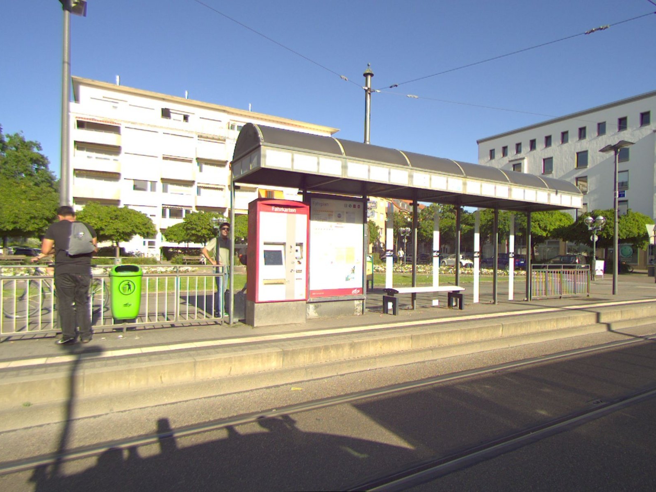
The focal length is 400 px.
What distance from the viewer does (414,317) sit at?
704 centimetres

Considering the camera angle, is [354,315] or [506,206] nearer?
[354,315]

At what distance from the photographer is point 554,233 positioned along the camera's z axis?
1618 inches

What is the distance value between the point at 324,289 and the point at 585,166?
167ft

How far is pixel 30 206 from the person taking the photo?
90.0ft

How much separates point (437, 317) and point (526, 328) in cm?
165

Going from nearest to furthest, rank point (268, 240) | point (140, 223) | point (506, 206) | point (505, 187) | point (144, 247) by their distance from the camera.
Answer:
1. point (268, 240)
2. point (505, 187)
3. point (506, 206)
4. point (140, 223)
5. point (144, 247)

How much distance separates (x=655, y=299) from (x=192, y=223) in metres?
30.9

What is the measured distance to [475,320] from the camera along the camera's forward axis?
260 inches

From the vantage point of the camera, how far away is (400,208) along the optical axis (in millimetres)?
71327

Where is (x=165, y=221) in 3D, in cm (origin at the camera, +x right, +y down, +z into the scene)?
(-1843, -266, 4626)

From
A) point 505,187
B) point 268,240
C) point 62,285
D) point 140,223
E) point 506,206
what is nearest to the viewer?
point 62,285

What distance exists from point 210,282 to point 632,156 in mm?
51181

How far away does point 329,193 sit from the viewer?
7338 mm

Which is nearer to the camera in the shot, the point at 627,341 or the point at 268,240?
the point at 268,240

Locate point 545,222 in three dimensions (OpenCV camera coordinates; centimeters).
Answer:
(2136, -221, 3920)

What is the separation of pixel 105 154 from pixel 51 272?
45653mm

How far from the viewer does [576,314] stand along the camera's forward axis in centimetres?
791

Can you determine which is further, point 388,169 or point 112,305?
point 388,169

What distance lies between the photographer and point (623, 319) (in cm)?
845

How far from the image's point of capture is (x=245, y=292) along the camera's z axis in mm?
6523

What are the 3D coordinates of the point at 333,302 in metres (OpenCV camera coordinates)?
(0.11, 1.01, 7.51)

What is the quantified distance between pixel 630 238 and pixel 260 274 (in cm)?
3980
